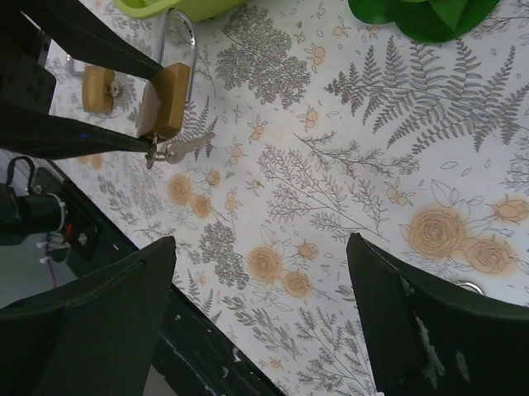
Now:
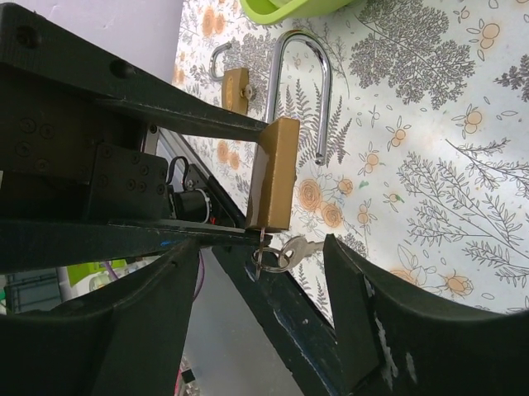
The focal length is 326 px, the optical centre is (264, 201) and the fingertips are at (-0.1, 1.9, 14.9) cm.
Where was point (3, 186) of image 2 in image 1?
out of view
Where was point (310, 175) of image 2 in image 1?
[179, 170]
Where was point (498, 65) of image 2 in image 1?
[325, 77]
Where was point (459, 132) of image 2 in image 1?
[302, 127]
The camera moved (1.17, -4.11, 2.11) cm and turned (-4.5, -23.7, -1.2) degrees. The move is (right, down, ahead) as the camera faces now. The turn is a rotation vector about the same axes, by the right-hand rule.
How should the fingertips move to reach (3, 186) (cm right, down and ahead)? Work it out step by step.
Same point in image 1: out of view, so can't triangulate
Depth by eye ≈ 14.2 cm
Right of the camera ≈ -11.6 cm
Down from the camera ≈ -0.7 cm
From the fingertips = (right, down, depth) - fingertips = (-11.6, -0.7, 14.2) - (-0.1, 1.9, 14.9) = (-11.5, -2.6, -0.7) cm
Is that point where the fingertips would close? no
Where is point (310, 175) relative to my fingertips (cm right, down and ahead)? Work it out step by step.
Same point in image 1: (179, 170)
Lens distortion: small
With the camera's turn undone = (179, 170) rotated by (4.5, 23.7, 1.2) degrees = (317, 144)
Parallax in y = 144 - 175 = -31 px
Pixels from centre = 144 - 201 = -57 px
Depth = (focal length × move down - pixels from centre × move ahead) / parallax = (326 × (-4.11) - (-57) × 2.11) / (-31) = (-1339.86 - (-120.27)) / (-31) = -1219.59 / (-31) = 39.3 cm
Right of the camera = (x - centre x) × depth / focal length = (310 - 264) × 39.3 / 326 = 5.5 cm
Down from the camera = (y - centre y) × depth / focal length = (175 - 201) × 39.3 / 326 = -3.1 cm
From the fingertips = (right, down, depth) - fingertips = (5.5, -3.1, 39.3) - (-0.1, 1.9, 14.9) = (5.6, -5.0, 24.4) cm
Is that point where the fingertips would close? no
